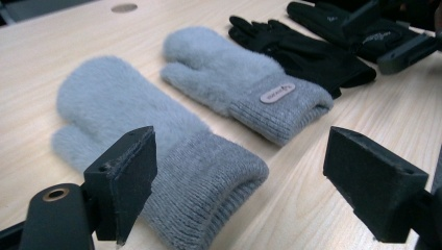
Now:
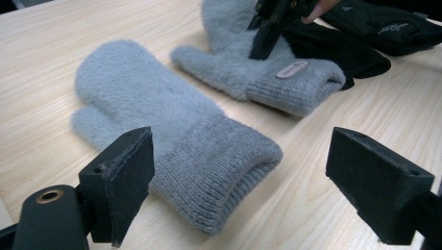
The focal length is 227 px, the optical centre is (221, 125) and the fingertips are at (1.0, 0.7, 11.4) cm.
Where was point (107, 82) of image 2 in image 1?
[90, 100]
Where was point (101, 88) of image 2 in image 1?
[83, 106]
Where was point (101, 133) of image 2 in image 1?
[81, 154]
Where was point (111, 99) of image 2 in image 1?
[92, 118]
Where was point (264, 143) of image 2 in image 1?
[248, 161]
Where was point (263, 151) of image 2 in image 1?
[247, 169]
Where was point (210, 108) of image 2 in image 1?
[194, 125]
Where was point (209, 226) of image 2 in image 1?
out of view
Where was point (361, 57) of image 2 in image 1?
[346, 67]
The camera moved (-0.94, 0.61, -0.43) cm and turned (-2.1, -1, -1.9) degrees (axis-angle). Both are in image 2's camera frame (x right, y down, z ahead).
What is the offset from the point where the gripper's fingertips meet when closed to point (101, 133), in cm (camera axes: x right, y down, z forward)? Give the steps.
In image 1: (81, 154)
Lens distortion: small
Without the rotation = (81, 154) rotated by (2.1, 1, 1.9) degrees = (86, 141)
Shift in x = 86 - 101 = -15 px
Pixels from centre = 86 - 221 = -135 px
Depth = (focal length · move right - pixels from centre · move ahead) / shift = (227 · (-0.94) - (-135) · (-0.43)) / (-15) = (-213.38 - 58.05) / (-15) = -271.43 / (-15) = 18.1 cm
Right of the camera = (x - centre x) · depth / focal length = (101 - 221) · 18.1 / 227 = -9.6 cm
Down from the camera = (y - centre y) · depth / focal length = (133 - 125) · 18.1 / 227 = 0.6 cm
From the fingertips = (right, down, depth) - fingertips = (-9.6, 0.6, 18.1) - (1.0, 0.7, 11.4) = (-10.6, -0.1, 6.7) cm
If I closed now, would that point be between the fingertips? no
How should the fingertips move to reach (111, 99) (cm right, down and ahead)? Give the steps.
In image 1: (92, 118)
Lens distortion: small
Without the rotation = (92, 118) rotated by (2.1, 1, 1.9) degrees = (97, 106)
Shift in x = 97 - 111 = -14 px
Pixels from centre = 97 - 221 = -124 px
Depth = (focal length · move right - pixels from centre · move ahead) / shift = (227 · (-0.94) - (-124) · (-0.43)) / (-14) = (-213.38 - 53.32) / (-14) = -266.7 / (-14) = 19.1 cm
Right of the camera = (x - centre x) · depth / focal length = (111 - 221) · 19.1 / 227 = -9.3 cm
Down from the camera = (y - centre y) · depth / focal length = (99 - 125) · 19.1 / 227 = -2.2 cm
From the fingertips = (right, down, depth) - fingertips = (-9.3, -2.2, 19.1) - (1.0, 0.7, 11.4) = (-10.3, -2.9, 7.7) cm
If I closed now, would that point be between the fingertips? no
